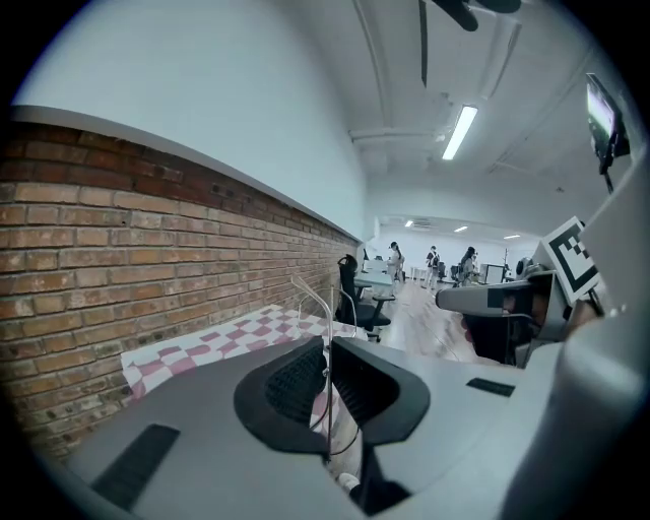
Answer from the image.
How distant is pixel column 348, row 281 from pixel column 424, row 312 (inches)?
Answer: 99.2 in
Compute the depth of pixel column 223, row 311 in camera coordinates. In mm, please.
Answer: 647 mm
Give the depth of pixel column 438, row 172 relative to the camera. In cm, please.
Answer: 261.7 cm
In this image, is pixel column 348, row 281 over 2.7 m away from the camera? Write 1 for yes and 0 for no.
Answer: 0
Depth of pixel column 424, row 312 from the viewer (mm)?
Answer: 2937 mm
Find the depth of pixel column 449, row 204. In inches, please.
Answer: 102.5 in
